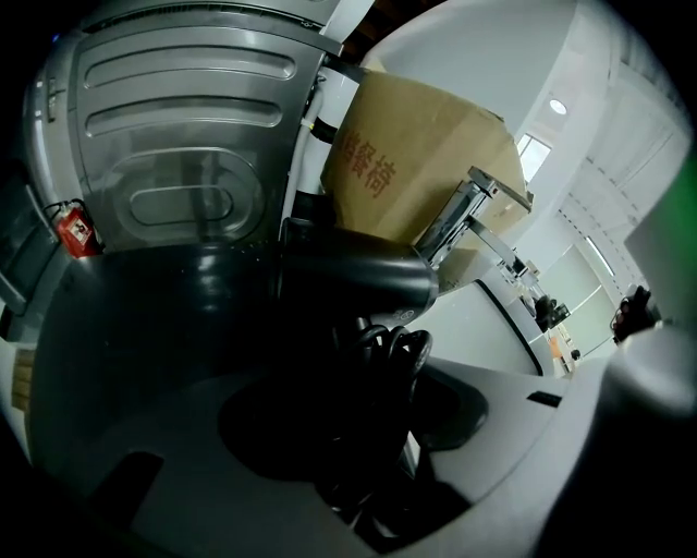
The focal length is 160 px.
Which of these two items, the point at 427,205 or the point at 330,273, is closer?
the point at 330,273

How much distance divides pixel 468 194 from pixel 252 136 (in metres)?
0.390

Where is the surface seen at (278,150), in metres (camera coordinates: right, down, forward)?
(-0.152, -0.263, 0.280)

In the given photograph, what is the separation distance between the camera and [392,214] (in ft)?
1.127

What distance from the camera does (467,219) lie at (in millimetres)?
207

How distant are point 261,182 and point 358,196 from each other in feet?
0.791

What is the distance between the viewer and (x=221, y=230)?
1.143 feet

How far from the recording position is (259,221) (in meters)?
0.387

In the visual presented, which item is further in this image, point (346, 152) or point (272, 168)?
point (346, 152)

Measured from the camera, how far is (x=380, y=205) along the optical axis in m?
0.362

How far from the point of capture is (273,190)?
0.344 meters

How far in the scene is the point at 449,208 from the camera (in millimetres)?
215

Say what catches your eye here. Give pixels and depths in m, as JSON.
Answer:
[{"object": "black hair dryer", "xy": [354, 279], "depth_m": 0.104}]

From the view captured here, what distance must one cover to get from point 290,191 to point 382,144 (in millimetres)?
247

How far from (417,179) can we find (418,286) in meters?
0.270

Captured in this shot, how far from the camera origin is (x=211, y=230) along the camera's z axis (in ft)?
1.096

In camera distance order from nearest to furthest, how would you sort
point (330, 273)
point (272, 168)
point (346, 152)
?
point (330, 273) < point (272, 168) < point (346, 152)

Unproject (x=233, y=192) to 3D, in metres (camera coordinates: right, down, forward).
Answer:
(-0.262, -0.188, 0.299)
